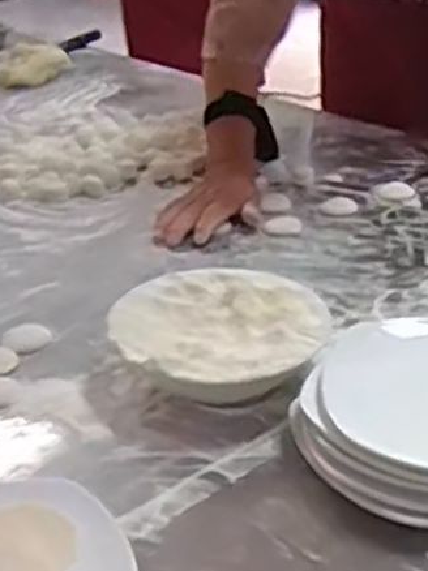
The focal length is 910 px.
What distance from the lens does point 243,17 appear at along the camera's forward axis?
110.7 centimetres

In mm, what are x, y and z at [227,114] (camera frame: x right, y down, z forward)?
(16, -206, 1109)

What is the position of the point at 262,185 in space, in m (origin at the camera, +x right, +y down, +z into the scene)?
(0.061, -0.125, 1.147)

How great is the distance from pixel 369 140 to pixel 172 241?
438 mm

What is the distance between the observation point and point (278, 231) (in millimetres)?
1007

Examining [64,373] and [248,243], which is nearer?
[64,373]

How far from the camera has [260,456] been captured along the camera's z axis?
659mm

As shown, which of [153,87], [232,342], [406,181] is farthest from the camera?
[153,87]

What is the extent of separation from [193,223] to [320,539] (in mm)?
489

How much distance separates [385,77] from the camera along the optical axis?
1.526 meters

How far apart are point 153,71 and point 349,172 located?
55.4 centimetres

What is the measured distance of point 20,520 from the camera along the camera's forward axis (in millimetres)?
582

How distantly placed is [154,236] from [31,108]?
0.592m

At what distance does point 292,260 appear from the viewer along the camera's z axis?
3.135ft

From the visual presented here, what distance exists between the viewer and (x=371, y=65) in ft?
5.012

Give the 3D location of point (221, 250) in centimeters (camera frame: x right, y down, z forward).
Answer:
(0.8, -3.6, 97.2)

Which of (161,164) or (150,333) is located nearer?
(150,333)

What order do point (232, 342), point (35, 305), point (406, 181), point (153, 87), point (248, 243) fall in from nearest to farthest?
point (232, 342) < point (35, 305) < point (248, 243) < point (406, 181) < point (153, 87)

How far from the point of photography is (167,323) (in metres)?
0.740

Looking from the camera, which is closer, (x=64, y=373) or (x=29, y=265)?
(x=64, y=373)

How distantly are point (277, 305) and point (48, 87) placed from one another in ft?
3.235

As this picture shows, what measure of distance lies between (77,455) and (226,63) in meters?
0.614

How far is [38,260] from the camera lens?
953 mm
